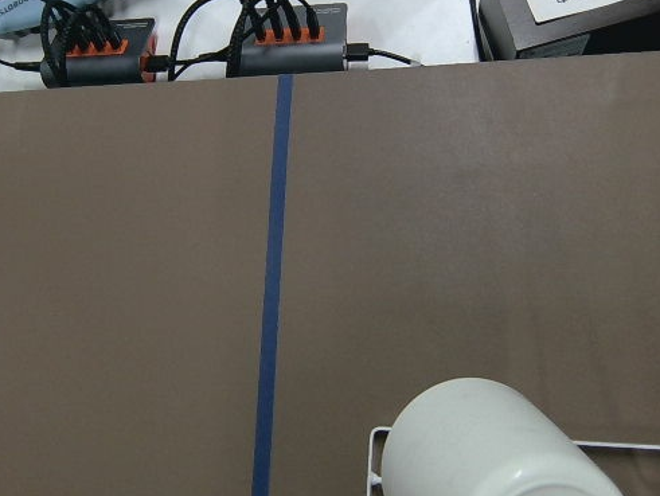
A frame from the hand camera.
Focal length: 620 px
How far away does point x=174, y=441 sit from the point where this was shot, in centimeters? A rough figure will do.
approx. 37 cm
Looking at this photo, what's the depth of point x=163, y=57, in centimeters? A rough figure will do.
approx. 52 cm
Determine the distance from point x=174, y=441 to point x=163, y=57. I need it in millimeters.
approx. 319 mm
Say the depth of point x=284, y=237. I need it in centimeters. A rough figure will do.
approx. 39 cm
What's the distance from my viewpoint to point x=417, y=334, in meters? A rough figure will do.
approx. 0.36 m
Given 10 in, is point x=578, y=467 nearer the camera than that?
yes
